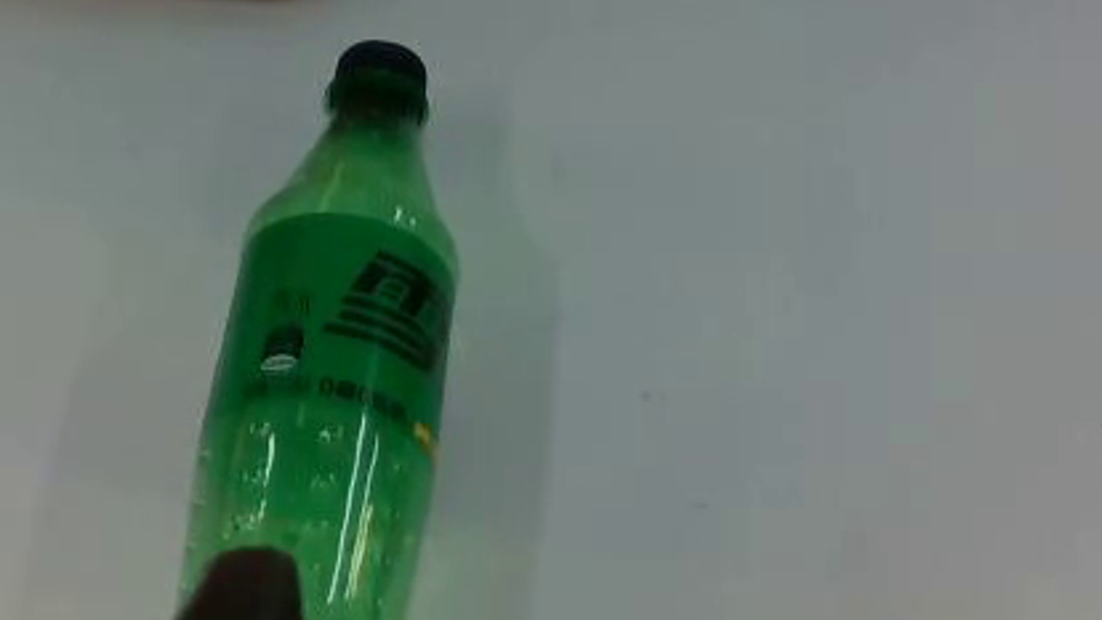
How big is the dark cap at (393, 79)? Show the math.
Physical size ≈ 2.7 cm
Opposite edges: (336, 72), (426, 84)
Apparent size = √((426 − 336)² + (84 − 72)²) = 91 px
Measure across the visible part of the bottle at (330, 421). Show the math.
Physical size ≈ 5.7 cm
Opposite edges: (209, 409), (437, 433)
Apparent size = √((437 − 209)² + (433 − 409)²) = 229 px
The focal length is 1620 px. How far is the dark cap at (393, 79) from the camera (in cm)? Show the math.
Depth = focal length × physical size / apparent size = 1620 × 2.7 / 91 = 48.1 cm
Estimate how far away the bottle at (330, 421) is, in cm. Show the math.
Depth = focal length × physical size / apparent size = 1620 × 5.7 / 229 = 40.3 cm
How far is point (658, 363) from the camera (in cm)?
46.8
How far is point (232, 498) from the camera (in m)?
0.384
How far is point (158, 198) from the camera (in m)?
0.510
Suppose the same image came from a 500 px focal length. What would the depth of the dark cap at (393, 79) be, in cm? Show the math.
Depth = focal length × physical size / apparent size = 500 × 2.7 / 91 = 14.8 cm
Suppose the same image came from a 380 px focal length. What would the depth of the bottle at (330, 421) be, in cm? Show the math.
Depth = focal length × physical size / apparent size = 380 × 5.7 / 229 = 9.5 cm
